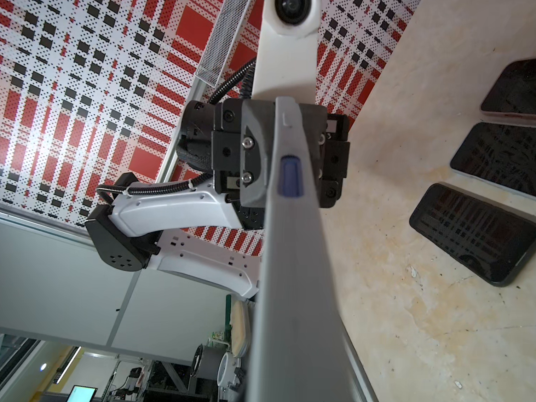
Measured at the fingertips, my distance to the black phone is 11.8 in.
